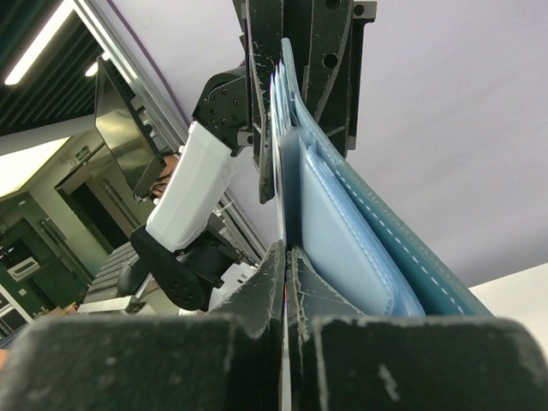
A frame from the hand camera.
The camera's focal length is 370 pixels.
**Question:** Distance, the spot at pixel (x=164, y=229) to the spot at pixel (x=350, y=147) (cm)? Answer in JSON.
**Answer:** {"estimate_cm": 27.5}

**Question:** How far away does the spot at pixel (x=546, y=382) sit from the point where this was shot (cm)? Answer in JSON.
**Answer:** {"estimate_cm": 3.0}

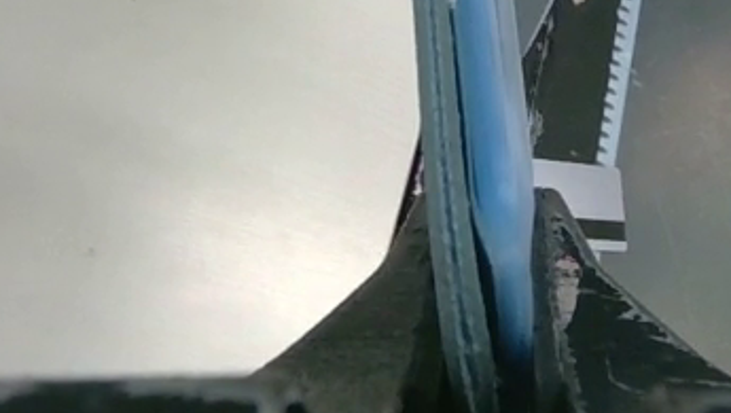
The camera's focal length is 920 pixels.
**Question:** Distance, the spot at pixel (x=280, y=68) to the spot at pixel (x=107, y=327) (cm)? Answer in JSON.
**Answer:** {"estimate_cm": 15.9}

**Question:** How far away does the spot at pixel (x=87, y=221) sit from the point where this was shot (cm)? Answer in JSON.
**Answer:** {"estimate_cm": 46.3}

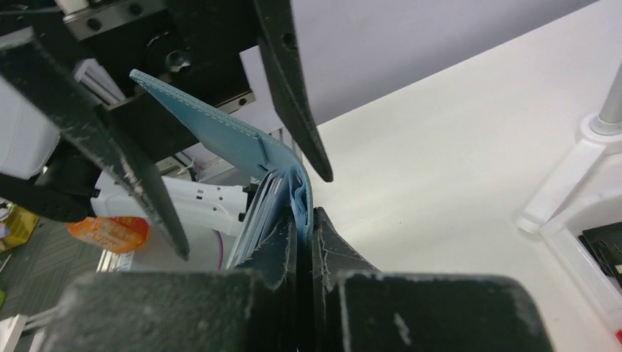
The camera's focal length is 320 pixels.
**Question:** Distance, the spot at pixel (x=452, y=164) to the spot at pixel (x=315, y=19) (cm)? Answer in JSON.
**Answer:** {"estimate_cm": 35.7}

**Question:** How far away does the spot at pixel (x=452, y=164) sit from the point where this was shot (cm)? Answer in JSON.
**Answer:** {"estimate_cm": 52.2}

